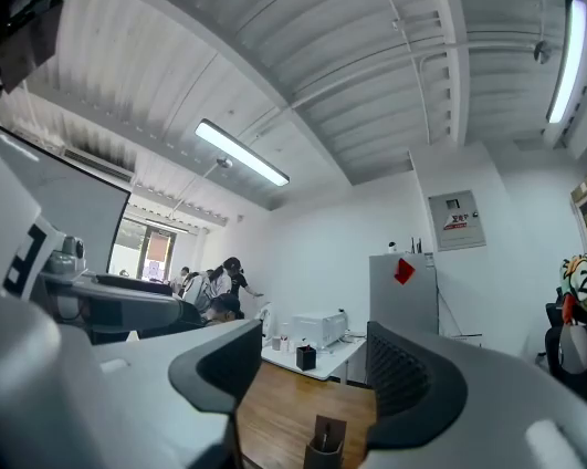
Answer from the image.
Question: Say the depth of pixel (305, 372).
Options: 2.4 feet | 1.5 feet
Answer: 2.4 feet

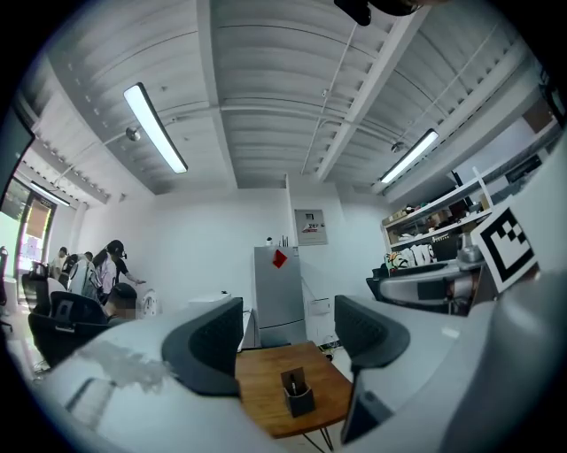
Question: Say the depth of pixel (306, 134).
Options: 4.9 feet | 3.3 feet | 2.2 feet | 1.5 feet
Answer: 4.9 feet

